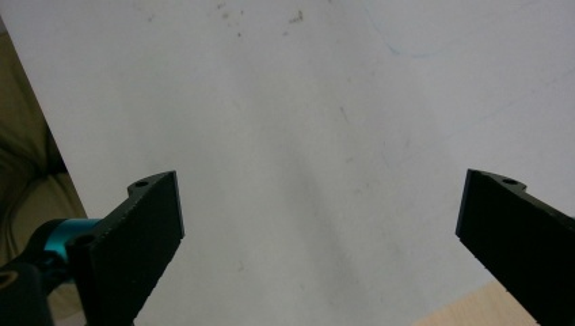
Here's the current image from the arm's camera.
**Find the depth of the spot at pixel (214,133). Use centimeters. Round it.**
26 centimeters

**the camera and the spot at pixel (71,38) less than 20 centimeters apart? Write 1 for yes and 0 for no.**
0

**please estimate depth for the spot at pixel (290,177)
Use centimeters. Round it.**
25 centimeters

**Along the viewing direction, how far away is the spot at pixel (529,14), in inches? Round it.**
10 inches

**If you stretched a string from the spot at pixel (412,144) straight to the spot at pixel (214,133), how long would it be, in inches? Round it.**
7 inches

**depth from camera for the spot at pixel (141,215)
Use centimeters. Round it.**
8 centimeters

